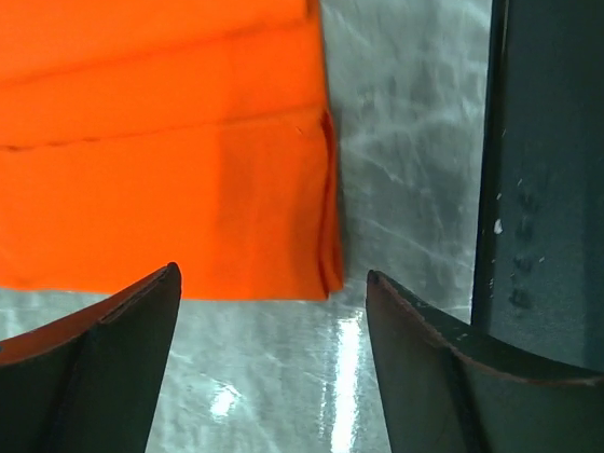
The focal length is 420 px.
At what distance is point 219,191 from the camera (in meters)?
0.237

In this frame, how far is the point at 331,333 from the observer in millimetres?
220

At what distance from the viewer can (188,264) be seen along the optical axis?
0.800 feet

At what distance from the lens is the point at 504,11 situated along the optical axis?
7.48 inches

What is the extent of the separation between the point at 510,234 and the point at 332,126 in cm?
9.7

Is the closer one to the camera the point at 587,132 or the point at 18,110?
the point at 587,132

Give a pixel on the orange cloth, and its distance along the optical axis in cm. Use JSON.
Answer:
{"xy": [139, 161], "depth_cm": 25.4}

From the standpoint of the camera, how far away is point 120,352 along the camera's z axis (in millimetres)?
96

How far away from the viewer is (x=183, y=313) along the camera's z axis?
0.820ft

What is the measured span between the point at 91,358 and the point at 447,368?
0.222 ft

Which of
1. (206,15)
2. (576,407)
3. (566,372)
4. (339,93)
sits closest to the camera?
(576,407)

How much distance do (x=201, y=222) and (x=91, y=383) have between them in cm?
16.3

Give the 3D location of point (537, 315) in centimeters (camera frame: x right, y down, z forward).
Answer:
(10.3, 3.9, 18.6)

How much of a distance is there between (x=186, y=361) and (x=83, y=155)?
0.147 meters

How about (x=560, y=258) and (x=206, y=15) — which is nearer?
(x=560, y=258)

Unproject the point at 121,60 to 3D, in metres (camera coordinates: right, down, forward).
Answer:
(-0.113, -0.104, 0.259)

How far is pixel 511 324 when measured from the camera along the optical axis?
0.623ft

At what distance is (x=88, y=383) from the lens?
0.082 m
